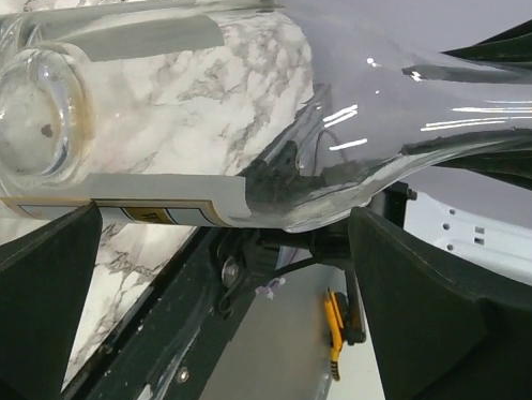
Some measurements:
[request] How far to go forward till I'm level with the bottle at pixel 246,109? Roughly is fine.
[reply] 10 millimetres
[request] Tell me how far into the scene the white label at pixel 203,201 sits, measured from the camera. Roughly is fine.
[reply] 131 millimetres
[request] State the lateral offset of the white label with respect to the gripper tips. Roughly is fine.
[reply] 5 millimetres to the left
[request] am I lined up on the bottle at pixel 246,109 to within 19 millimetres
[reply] No
